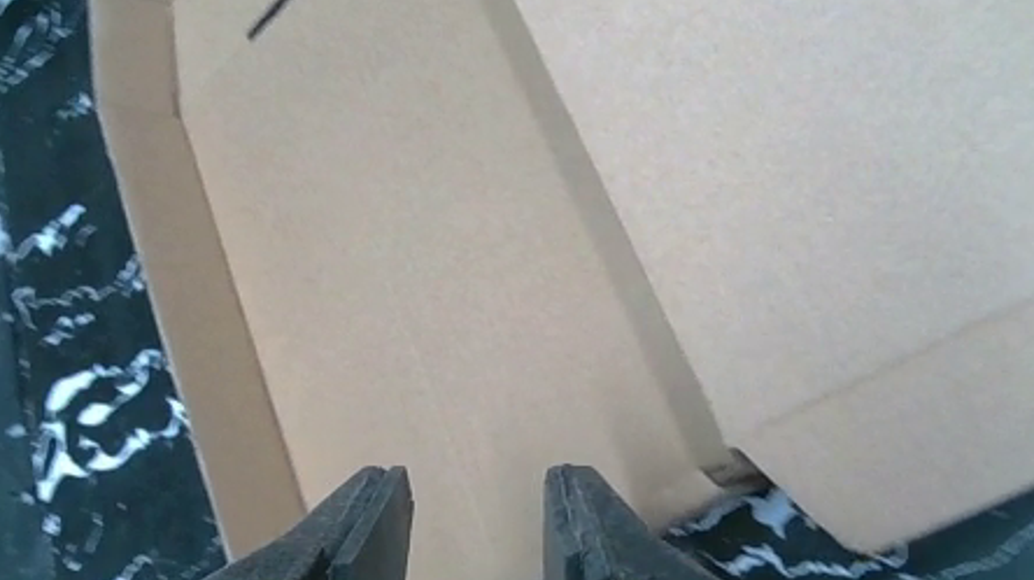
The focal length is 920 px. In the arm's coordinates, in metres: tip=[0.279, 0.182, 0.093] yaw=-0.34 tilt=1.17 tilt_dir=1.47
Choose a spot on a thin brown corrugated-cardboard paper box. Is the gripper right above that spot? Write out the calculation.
Thin brown corrugated-cardboard paper box: pixel (348, 152)
Going straight down, the gripper lands at: (638, 515)
Offset right in the image ≈ -0.087 m
Offset up in the image ≈ 0.113 m
Image right, in the arm's axes = (cos(yaw), sin(yaw)) = (cos(-0.34), sin(-0.34)) = (0.943, -0.333)
Image up, in the arm's axes = (-sin(yaw), cos(yaw)) = (0.333, 0.943)
Move = offset right × image right + offset up × image up = -0.087 × (0.943, -0.333) + 0.113 × (0.333, 0.943) = (-0.044, 0.136) m
New position = tip + move = (0.279, 0.182) + (-0.044, 0.136) = (0.235, 0.318) m
Length of the move = √((-0.044)² + 0.136²) = 0.143 m
Lined up (within 0.02 m)? 0.143 ≥ 0.02, so no
